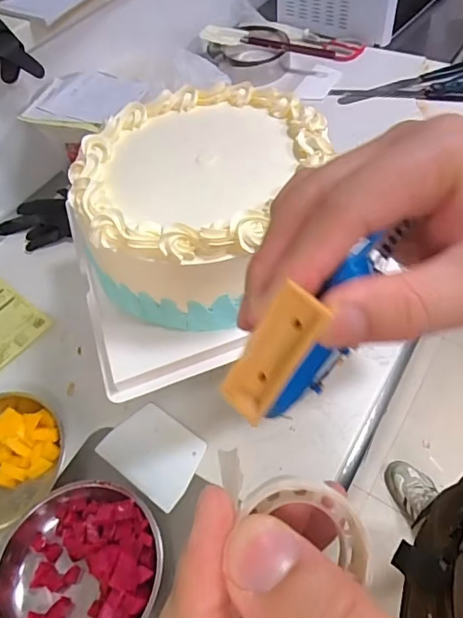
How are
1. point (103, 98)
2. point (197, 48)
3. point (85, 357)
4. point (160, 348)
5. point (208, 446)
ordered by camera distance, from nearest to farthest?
1. point (160, 348)
2. point (208, 446)
3. point (85, 357)
4. point (103, 98)
5. point (197, 48)

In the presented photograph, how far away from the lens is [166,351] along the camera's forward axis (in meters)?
0.53

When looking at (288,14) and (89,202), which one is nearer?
(89,202)

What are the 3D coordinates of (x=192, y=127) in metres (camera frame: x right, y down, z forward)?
(-0.047, -0.221, 0.574)

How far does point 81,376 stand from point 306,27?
103.1 cm

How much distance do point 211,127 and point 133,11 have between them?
0.62m

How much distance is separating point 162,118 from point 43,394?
0.42 metres

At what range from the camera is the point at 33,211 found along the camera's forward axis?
930 mm

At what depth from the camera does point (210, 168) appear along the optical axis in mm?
550

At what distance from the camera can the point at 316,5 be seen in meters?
1.15

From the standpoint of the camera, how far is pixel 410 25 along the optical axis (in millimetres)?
1152

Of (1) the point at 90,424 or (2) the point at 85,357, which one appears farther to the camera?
(2) the point at 85,357

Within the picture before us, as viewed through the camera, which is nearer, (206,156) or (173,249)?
(173,249)

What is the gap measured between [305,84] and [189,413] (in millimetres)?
816

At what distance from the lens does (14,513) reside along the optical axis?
0.60 m

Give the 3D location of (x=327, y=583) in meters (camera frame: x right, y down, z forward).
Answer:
(0.022, 0.063, 0.109)

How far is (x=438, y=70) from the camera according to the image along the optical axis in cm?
104.1

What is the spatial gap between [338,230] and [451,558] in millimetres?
381

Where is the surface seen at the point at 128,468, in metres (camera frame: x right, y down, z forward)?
(-0.132, 0.205, 0.616)

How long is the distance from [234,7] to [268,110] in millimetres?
796

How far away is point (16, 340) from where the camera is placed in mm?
746

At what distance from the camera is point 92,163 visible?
55.0cm

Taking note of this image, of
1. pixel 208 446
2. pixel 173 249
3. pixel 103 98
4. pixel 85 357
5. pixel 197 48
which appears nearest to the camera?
pixel 173 249
